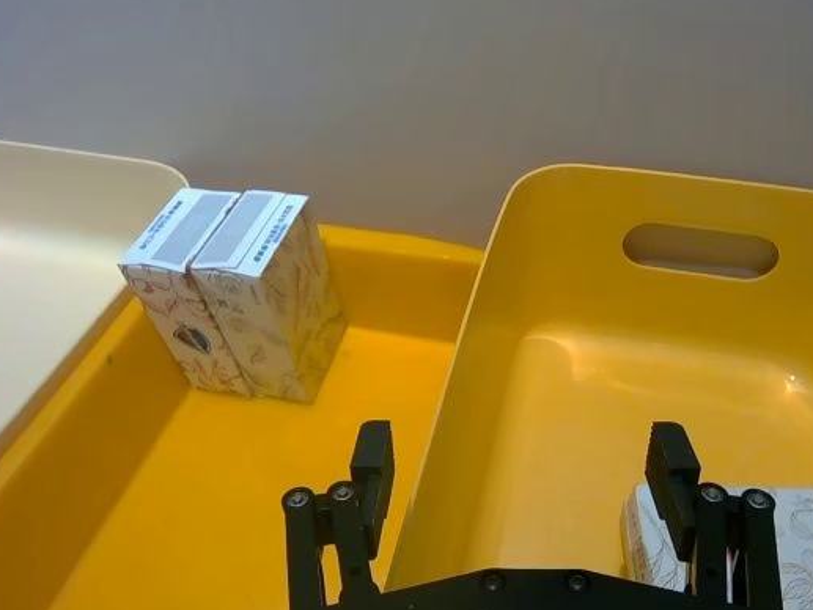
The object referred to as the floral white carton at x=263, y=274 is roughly 4 inches long.
